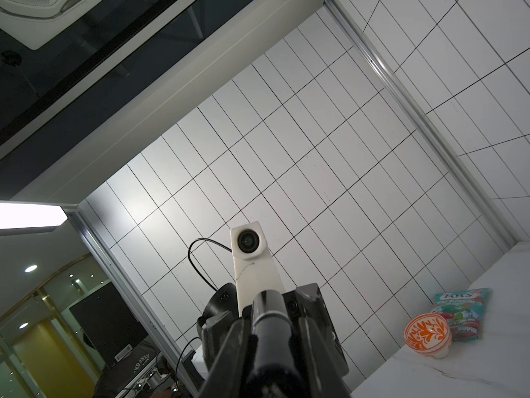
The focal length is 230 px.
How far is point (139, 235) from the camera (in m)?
0.72
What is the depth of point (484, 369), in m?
0.49
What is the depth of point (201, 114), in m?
0.74
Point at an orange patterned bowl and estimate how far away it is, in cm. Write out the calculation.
Pixel: (427, 332)
Edge pixels: (405, 341), (448, 326)
Apparent span = √((448 - 405)² + (341 - 326)²) = 46 px
Actual span ≈ 11.3 cm
Distance from the camera = focal length · actual span / apparent span = 230 · 11.3 / 46 = 56.5 cm
